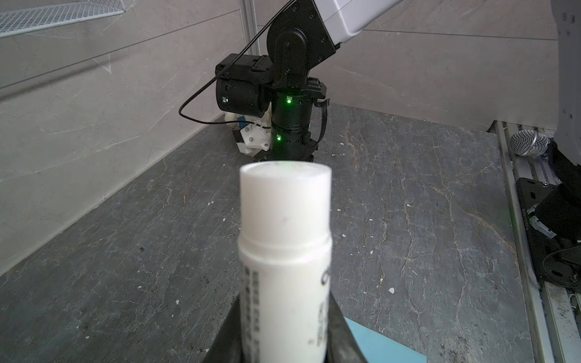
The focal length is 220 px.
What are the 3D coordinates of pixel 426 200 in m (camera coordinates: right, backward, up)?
(0.250, -0.416, -0.033)

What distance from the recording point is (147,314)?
30.9 cm

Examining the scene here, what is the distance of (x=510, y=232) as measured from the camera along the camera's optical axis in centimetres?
36.4

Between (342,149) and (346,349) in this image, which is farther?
(342,149)

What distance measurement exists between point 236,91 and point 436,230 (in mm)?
373

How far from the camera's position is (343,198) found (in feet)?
1.416

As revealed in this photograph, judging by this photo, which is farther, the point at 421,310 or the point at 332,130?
the point at 332,130

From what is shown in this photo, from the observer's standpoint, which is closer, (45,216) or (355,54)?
(45,216)

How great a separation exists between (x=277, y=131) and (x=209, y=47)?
472 millimetres

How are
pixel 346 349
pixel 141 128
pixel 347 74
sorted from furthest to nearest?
pixel 347 74, pixel 141 128, pixel 346 349

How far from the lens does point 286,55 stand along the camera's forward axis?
0.233 m

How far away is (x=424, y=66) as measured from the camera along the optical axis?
1.891 feet

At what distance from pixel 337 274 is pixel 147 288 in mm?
285

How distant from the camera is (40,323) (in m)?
0.307

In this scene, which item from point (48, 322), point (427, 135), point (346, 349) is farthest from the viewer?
point (427, 135)

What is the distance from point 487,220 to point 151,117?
0.715 meters

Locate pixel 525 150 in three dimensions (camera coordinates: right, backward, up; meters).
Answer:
(0.480, -0.462, 0.060)

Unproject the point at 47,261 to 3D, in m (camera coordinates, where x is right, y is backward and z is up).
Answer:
(-0.412, -0.370, -0.127)

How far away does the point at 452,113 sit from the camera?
0.612 metres

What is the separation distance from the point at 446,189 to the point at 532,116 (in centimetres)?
33.8

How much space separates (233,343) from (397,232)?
0.365 m

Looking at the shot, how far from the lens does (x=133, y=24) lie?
17.49 inches

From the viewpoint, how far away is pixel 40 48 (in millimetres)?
343
